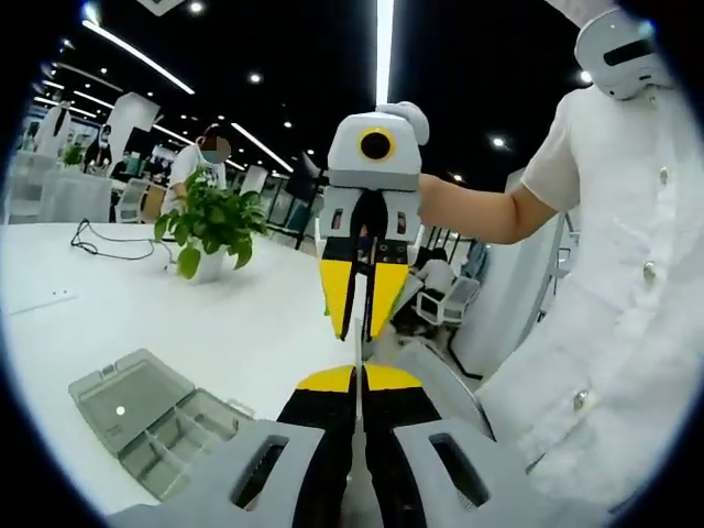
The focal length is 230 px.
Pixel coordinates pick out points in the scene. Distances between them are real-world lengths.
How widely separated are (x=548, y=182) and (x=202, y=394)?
22.27 inches

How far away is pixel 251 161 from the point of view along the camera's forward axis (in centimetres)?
472.6

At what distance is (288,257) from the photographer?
4.703 feet

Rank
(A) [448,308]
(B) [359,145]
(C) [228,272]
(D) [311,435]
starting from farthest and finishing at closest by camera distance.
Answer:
(A) [448,308] > (C) [228,272] > (B) [359,145] > (D) [311,435]

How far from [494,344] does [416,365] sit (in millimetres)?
1991

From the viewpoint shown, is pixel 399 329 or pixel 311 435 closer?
pixel 311 435

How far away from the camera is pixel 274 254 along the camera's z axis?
1383mm

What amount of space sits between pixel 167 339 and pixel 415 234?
429mm

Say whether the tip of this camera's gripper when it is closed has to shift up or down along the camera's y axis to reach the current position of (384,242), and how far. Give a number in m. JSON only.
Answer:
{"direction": "up", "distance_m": 0.072}

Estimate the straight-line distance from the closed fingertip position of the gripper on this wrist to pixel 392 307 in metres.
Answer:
0.039

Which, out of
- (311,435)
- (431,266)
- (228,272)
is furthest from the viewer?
(431,266)

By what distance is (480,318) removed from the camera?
7.148ft

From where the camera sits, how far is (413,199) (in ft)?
0.608

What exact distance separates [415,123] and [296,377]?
0.418 m

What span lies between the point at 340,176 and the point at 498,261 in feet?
8.296

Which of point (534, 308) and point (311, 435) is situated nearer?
point (311, 435)

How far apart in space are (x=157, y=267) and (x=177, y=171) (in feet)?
3.104

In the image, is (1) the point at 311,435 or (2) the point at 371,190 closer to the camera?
(1) the point at 311,435

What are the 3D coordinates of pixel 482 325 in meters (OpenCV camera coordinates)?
(1.305, 0.651, 2.098)

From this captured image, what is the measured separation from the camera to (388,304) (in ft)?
0.417

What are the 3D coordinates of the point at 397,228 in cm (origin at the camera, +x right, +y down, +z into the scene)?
(3.0, -2.5, 16.8)

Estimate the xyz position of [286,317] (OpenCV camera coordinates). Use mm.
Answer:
(-194, 152, 609)

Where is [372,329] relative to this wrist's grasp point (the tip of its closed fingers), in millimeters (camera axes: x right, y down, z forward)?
(5, -23, 2)

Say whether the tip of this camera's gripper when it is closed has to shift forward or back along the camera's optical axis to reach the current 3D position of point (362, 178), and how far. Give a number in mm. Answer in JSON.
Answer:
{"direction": "forward", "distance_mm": 69}

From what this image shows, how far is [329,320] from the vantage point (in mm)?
699

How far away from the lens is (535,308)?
1.147 meters

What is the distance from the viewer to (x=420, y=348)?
34.2 centimetres
